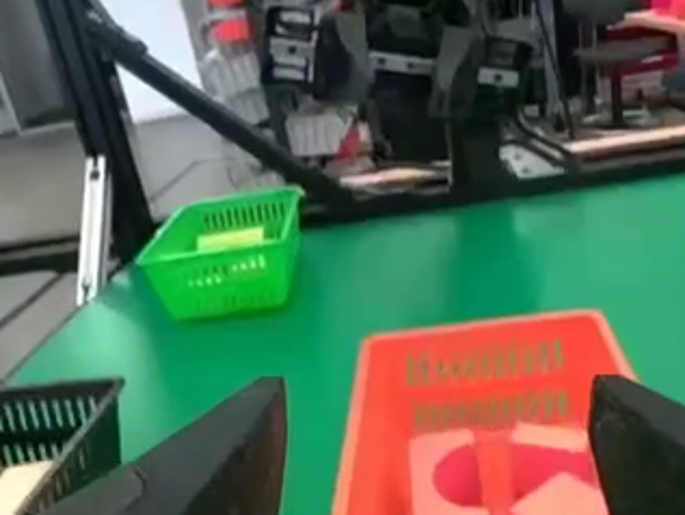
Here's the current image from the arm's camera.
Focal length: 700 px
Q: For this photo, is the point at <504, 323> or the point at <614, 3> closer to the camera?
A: point at <504, 323>
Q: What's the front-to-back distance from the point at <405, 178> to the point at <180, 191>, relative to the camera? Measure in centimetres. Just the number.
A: 288.4
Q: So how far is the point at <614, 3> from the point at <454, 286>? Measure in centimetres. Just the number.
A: 323.7
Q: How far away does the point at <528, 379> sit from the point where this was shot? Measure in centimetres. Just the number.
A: 32.9
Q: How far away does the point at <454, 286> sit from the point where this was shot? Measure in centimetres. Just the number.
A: 50.9
